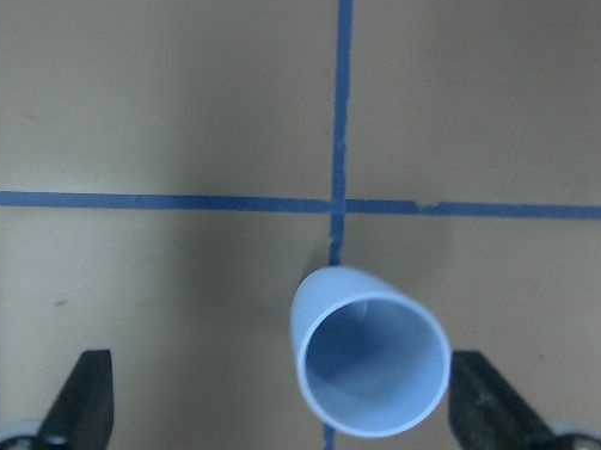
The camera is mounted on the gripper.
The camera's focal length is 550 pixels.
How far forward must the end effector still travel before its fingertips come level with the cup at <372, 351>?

19.2 cm

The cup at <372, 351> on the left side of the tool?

No

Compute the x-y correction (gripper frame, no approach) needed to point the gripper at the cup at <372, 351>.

7.6 cm right / 8.5 cm down

